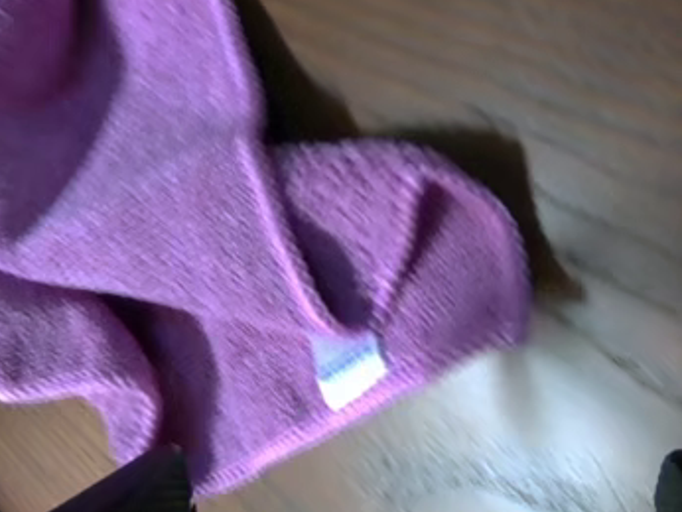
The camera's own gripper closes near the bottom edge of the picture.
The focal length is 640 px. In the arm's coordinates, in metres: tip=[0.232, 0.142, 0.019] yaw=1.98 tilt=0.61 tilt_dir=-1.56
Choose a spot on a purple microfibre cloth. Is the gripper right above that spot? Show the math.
Purple microfibre cloth: at (66, 245)
Spot straight below the gripper: (513, 414)
Error right in the picture ≈ -0.104 m
Error up in the picture ≈ 0.027 m
Picture right, in the arm's axes = (cos(yaw), sin(yaw)) = (cos(1.98), sin(1.98)) = (-0.398, 0.917)
Picture up, in the arm's axes = (-sin(yaw), cos(yaw)) = (-0.917, -0.398)
Move = error right × picture right + error up × picture up = -0.104 × (-0.398, 0.917) + 0.027 × (-0.917, -0.398) = (0.017, -0.106) m
Target = tip + move = (0.232, 0.142) + (0.017, -0.106) = (0.249, 0.036) m
Distance to move = √(0.017² + (-0.106)²) = 0.107 m
Lined up (within 0.02 m)? 0.107 ≥ 0.02, so no
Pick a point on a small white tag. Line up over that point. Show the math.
Small white tag: at (351, 367)
Spot straight below the gripper: (513, 414)
Error right in the picture ≈ -0.034 m
Error up in the picture ≈ 0.004 m
Picture right, in the arm's axes = (cos(yaw), sin(yaw)) = (cos(1.98), sin(1.98)) = (-0.398, 0.917)
Picture up, in the arm's axes = (-sin(yaw), cos(yaw)) = (-0.917, -0.398)
Move = error right × picture right + error up × picture up = -0.034 × (-0.398, 0.917) + 0.004 × (-0.917, -0.398) = (0.010, -0.033) m
Target = tip + move = (0.232, 0.142) + (0.010, -0.033) = (0.242, 0.109) m
Distance to move = √(0.010² + (-0.033)²) = 0.034 m
Lined up before the move (within 0.02 m)? 0.034 ≥ 0.02, so no
